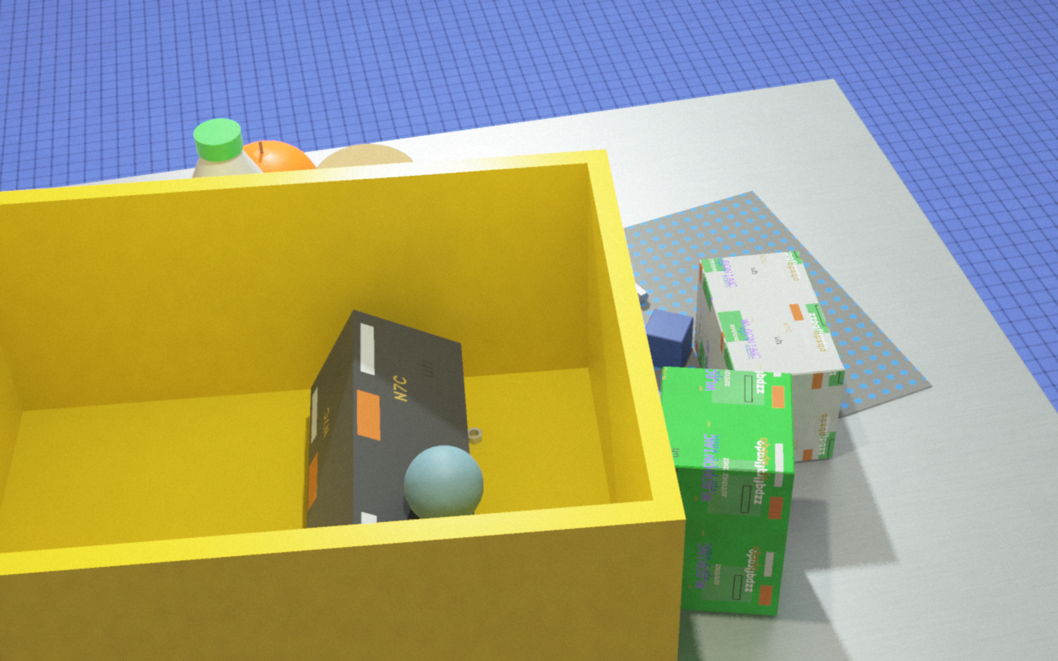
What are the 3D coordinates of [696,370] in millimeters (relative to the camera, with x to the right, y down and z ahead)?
(93, 22, 869)

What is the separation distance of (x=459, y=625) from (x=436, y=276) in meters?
0.287

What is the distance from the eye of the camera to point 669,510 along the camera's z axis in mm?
721

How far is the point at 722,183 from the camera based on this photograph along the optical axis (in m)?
1.200

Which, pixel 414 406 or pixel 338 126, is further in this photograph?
pixel 338 126

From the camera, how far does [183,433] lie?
39.56 inches

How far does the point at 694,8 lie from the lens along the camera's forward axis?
2.785m

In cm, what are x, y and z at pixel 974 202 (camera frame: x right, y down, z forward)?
(66.9, -19.3, 233.4)

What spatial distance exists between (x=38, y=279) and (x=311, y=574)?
340mm

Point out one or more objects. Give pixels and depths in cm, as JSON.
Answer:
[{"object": "cube", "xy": [669, 338], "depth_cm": 102.5}, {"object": "nut", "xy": [474, 432], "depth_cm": 99.5}]

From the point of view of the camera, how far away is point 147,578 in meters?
0.712

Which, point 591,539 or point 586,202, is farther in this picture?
point 586,202

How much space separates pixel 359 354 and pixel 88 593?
0.821 ft

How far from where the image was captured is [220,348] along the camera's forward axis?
1.003 metres

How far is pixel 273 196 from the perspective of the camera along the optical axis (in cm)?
92.8

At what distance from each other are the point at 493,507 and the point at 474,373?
11.9 centimetres

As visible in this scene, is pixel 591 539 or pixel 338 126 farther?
pixel 338 126

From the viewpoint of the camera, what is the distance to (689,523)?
842mm
